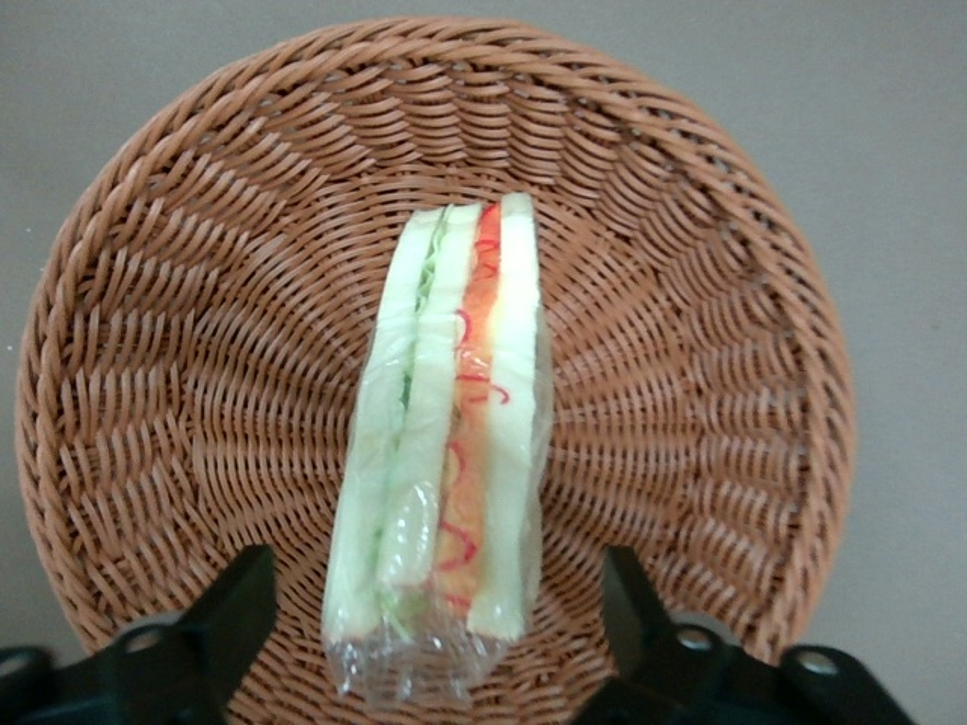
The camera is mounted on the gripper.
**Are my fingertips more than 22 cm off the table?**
Nope.

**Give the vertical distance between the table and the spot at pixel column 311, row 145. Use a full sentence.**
Measured up from the table, the spot at pixel column 311, row 145 is at 3.2 cm.

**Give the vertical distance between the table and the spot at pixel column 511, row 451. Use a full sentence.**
Relative to the table, the height of the spot at pixel column 511, row 451 is 10.6 cm.

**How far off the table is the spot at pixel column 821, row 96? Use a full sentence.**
The spot at pixel column 821, row 96 is 0.0 cm above the table.

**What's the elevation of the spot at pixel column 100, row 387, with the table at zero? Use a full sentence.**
Measured up from the table, the spot at pixel column 100, row 387 is at 3.8 cm.

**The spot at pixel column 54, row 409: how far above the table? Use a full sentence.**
The spot at pixel column 54, row 409 is 4.9 cm above the table.

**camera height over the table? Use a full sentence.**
The lens's height over the table is 25.3 cm.

